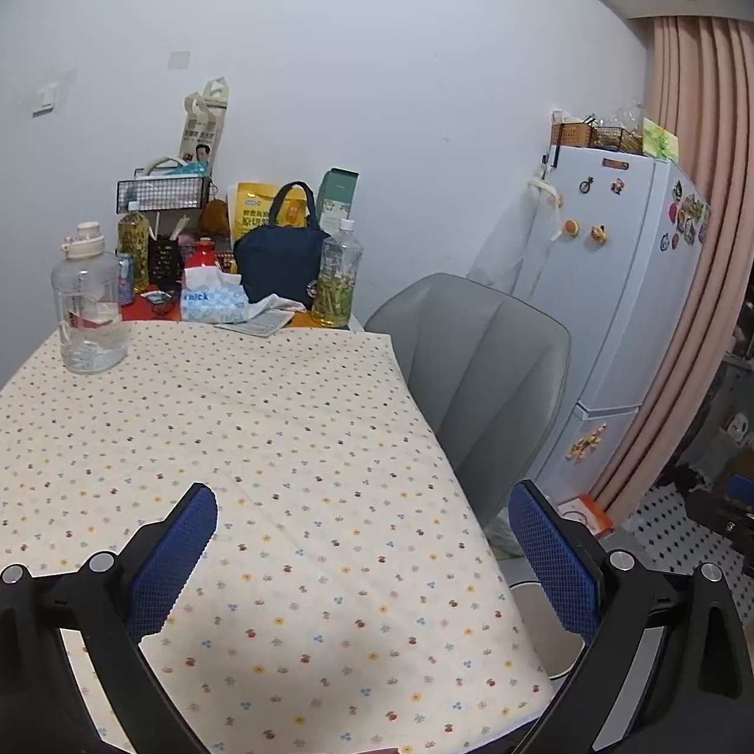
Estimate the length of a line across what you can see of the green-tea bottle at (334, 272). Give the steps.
Actual size ≈ 7.9 cm
Edges: (319, 270), (356, 276)
Apparent size = √((356 − 319)² + (276 − 270)²) = 37 px
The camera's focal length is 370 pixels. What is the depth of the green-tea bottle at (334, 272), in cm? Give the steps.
Depth = focal length × actual size / apparent size = 370 × 7.9 / 37 = 79.0 cm
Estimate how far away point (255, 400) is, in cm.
50.1
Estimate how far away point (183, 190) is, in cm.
78.9
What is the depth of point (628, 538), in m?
1.28
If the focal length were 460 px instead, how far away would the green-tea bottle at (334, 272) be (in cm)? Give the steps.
Depth = focal length × actual size / apparent size = 460 × 7.9 / 37 = 98.2 cm
